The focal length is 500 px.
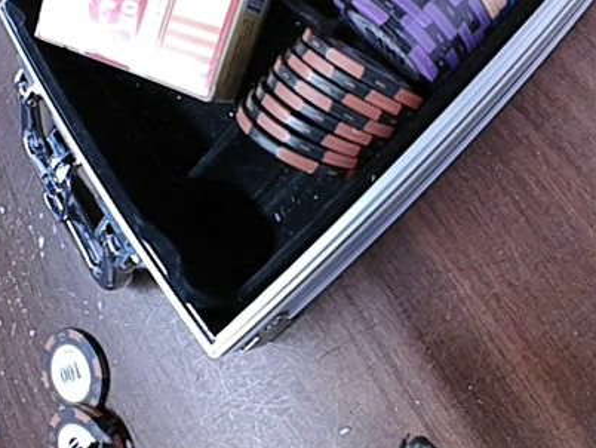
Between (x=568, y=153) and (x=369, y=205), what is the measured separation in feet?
0.216

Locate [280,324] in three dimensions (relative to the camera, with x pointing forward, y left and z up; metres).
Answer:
(0.153, 0.005, -0.031)

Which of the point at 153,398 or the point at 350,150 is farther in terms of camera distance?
the point at 153,398

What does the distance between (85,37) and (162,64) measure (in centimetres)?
3.9

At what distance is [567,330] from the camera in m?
0.131

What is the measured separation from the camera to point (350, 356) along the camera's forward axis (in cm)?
15.5

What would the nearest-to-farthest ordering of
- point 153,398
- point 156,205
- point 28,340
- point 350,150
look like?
point 350,150, point 156,205, point 153,398, point 28,340

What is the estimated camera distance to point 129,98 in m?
0.186

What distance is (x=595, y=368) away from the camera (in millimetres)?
126

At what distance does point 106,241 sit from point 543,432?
0.504 ft

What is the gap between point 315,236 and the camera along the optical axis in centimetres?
13.4

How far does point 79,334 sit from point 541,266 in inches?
7.01

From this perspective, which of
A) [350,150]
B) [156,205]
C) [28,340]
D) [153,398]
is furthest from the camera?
[28,340]

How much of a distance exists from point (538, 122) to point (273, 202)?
0.089 meters

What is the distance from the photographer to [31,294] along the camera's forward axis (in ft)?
0.707

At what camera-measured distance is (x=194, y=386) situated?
176mm

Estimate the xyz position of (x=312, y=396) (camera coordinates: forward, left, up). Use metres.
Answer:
(0.158, -0.005, -0.056)

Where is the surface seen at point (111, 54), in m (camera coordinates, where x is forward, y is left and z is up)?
(0.166, 0.067, 0.061)

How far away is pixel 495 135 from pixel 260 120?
0.072m

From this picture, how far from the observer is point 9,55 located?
24.7 centimetres

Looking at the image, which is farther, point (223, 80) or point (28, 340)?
point (28, 340)

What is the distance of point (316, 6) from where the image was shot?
0.537ft

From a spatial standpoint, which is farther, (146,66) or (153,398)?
(153,398)
